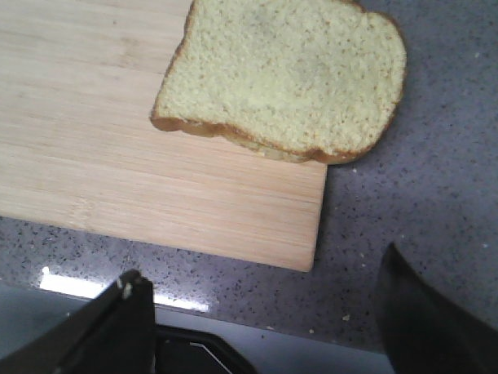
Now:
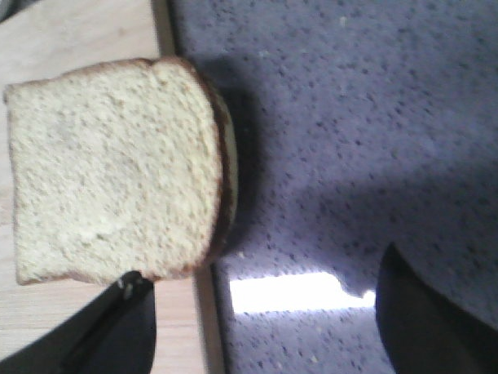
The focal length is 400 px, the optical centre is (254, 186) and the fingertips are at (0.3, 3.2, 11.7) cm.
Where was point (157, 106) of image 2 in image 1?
[362, 38]
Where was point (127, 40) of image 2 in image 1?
out of view
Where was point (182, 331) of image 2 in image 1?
[302, 205]
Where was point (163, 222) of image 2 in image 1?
[340, 116]
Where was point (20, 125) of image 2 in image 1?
out of view
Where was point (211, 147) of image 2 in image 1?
[399, 81]
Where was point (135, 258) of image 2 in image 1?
[304, 133]
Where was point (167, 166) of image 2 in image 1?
[357, 79]
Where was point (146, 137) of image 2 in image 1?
[344, 54]
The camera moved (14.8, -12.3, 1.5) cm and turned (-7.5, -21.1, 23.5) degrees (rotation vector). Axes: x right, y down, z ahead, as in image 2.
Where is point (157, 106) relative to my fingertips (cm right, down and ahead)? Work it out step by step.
In image 1: (362, 38)
Lens distortion: small
Corrected for the turn = (362, 38) rotated by (7.5, 21.1, -23.5) degrees = (453, -128)
Shift in x = 453 - 157 = 296 px
Pixels from centre = 453 - 254 = 199 px
Depth = (focal length * move right - pixels from centre * move ahead) / shift = (400 * 14.8 - 199 * 1.5) / 296 = (5920 - 298.5) / 296 = 5621.5 / 296 = 19.0 cm
Right of the camera = (x - centre x) * depth / focal length = (157 - 254) * 19.0 / 400 = -4.6 cm
Down from the camera = (y - centre y) * depth / focal length = (106 - 186) * 19.0 / 400 = -3.8 cm
Offset = (right, down, depth) - fingertips = (-4.6, -3.8, 19.0) - (0.3, 3.2, 11.7) = (-4.9, -7.0, 7.3) cm
Is that point where the fingertips would close? no
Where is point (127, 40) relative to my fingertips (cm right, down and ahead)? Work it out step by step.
In image 1: out of view, so can't triangulate
Depth by eye ≈ 22.4 cm
Right of the camera = (x - centre x) * depth / focal length = (127 - 254) * 22.4 / 400 = -7.1 cm
Down from the camera = (y - centre y) * depth / focal length = (40 - 186) * 22.4 / 400 = -8.2 cm
Offset = (right, down, depth) - fingertips = (-7.1, -8.2, 22.4) - (0.3, 3.2, 11.7) = (-7.4, -11.4, 10.7) cm
Is that point where the fingertips would close? no
